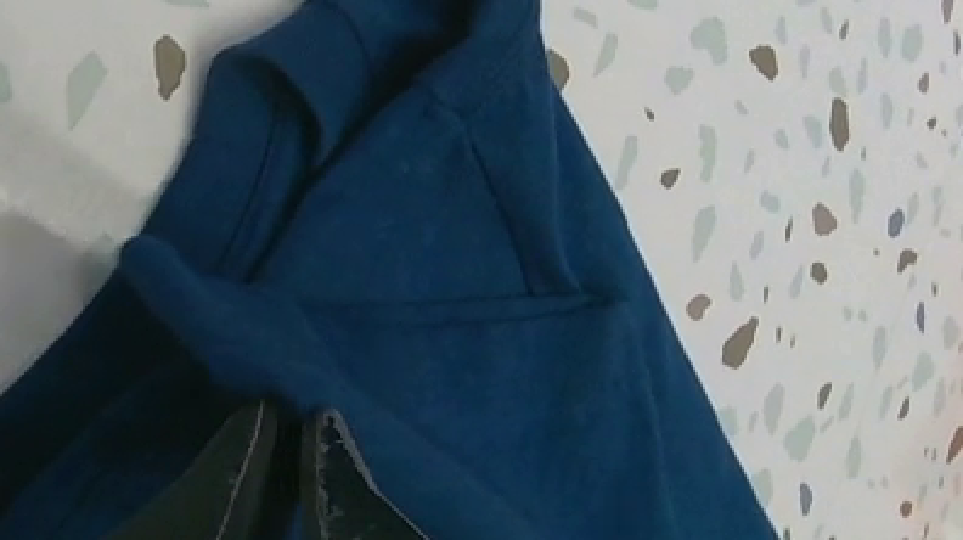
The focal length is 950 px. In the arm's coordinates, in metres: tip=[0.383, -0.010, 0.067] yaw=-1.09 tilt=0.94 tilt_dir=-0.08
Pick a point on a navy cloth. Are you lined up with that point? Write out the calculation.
Navy cloth: pixel (387, 239)
Going straight down, the gripper lands at: (170, 383)
Gap right in the picture ≈ 0.060 m
Gap up in the picture ≈ 0.025 m
Picture right, in the arm's axes = (cos(yaw), sin(yaw)) = (cos(-1.09), sin(-1.09)) = (0.462, -0.887)
Picture up, in the arm's axes = (-sin(yaw), cos(yaw)) = (0.887, 0.462)
Move = gap right * picture right + gap up * picture up = 0.060 * (0.462, -0.887) + 0.025 * (0.887, 0.462) = (0.050, -0.042) m
Target = tip + move = (0.383, -0.010) + (0.050, -0.042) = (0.433, -0.052) m
Distance to move = sqrt(0.050^2 + (-0.042)^2) = 0.065 m
Lined up (within 0.02 m)? 0.065 >= 0.02, so no
